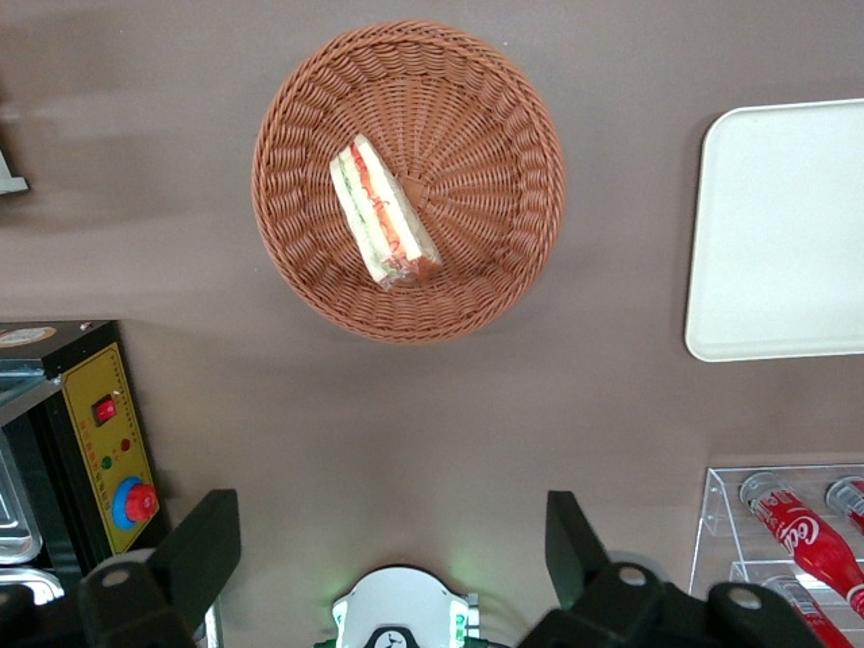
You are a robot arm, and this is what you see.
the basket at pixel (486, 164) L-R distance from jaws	Right 6 cm
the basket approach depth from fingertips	38 cm
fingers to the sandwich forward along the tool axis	31 cm
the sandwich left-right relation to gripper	Left
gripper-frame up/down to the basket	Up 16 cm
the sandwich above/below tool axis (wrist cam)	Up 10 cm
